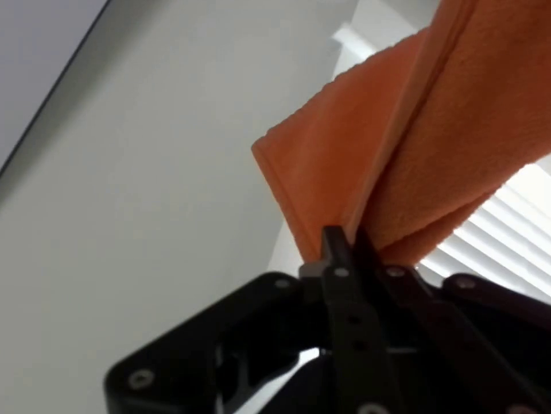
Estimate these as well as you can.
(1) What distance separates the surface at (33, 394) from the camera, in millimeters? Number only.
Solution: 607
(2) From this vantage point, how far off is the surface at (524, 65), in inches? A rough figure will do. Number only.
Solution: 6
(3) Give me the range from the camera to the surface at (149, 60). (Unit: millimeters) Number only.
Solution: 690
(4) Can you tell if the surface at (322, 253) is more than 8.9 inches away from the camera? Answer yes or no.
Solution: no
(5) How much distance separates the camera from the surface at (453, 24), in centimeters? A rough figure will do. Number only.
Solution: 14
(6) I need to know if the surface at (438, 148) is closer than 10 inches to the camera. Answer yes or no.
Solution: yes
